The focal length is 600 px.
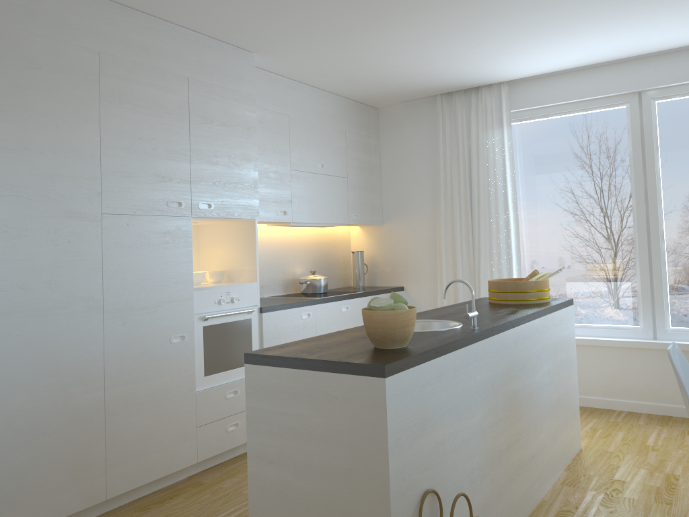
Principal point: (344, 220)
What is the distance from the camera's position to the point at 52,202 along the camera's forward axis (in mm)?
2868

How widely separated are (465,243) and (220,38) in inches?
108

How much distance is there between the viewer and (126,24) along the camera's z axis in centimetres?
327

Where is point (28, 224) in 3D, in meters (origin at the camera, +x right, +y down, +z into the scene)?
(-1.47, 0.02, 2.77)

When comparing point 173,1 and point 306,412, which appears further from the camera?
point 173,1

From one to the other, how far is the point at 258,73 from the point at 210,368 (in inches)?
85.2

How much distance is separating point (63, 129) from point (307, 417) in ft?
6.28

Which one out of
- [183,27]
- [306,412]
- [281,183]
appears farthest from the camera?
[281,183]

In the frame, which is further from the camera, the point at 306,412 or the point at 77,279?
the point at 77,279

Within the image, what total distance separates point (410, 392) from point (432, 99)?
402 cm

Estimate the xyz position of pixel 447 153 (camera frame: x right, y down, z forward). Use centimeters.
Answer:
(93, -61, 541)

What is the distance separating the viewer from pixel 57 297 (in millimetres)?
2859

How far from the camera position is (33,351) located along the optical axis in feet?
9.02

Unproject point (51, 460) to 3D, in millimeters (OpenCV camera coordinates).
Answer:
(-1372, 1123, 2789)

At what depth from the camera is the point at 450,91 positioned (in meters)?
5.34

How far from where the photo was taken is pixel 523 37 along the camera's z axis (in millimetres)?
4016

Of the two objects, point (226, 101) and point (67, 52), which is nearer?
point (67, 52)

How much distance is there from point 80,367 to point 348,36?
252 cm

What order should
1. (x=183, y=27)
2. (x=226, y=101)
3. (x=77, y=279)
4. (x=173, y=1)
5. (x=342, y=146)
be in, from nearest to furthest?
(x=77, y=279)
(x=173, y=1)
(x=183, y=27)
(x=226, y=101)
(x=342, y=146)

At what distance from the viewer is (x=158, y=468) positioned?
129 inches

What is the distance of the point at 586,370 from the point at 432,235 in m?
1.72

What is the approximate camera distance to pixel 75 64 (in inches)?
119

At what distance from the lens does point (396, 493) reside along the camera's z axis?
6.13 feet
